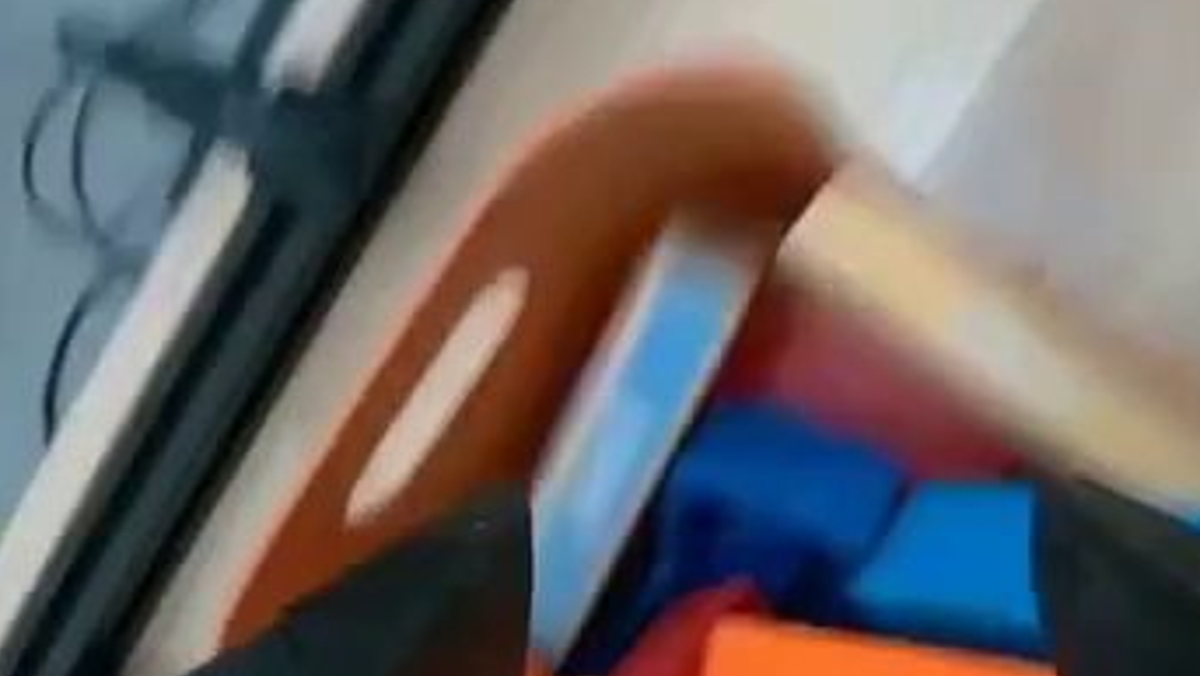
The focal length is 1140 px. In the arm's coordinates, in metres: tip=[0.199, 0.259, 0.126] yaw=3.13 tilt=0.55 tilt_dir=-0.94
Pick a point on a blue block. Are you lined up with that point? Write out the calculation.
Blue block: at (939, 590)
Going straight down, the gripper lands at: (889, 497)
Offset right in the image ≈ 0.008 m
Offset up in the image ≈ -0.013 m
Image right, in the arm's axes = (cos(yaw), sin(yaw)) = (cos(3.13), sin(3.13)) = (-1.000, 0.012)
Image up, in the arm's axes = (-sin(yaw), cos(yaw)) = (-0.012, -1.000)
Move = offset right · image right + offset up · image up = 0.008 · (-1.000, 0.012) + (-0.013) · (-0.012, -1.000) = (-0.008, 0.013) m
Target = tip + move = (0.199, 0.259) + (-0.008, 0.013) = (0.191, 0.272) m
Length of the move = √((-0.008)² + 0.013²) = 0.015 m
Lined up (within 0.02 m)? 0.015 < 0.02, so yes
